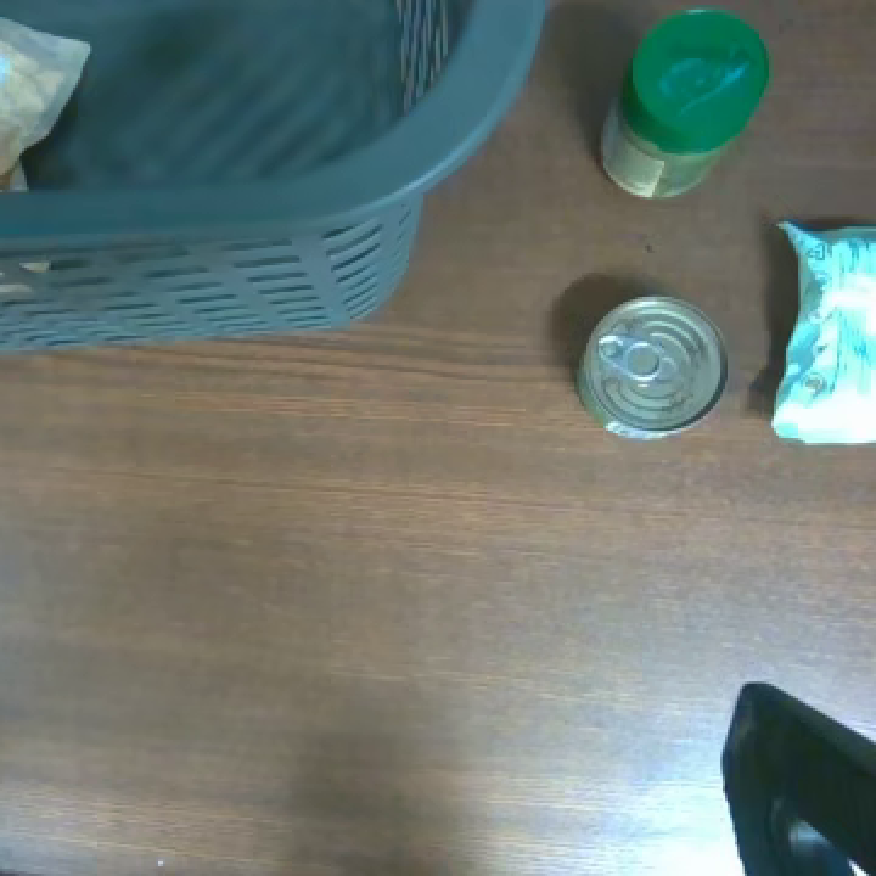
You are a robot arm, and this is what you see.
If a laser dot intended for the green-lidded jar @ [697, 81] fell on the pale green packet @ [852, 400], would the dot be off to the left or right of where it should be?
Right
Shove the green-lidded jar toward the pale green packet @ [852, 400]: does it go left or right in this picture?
Right
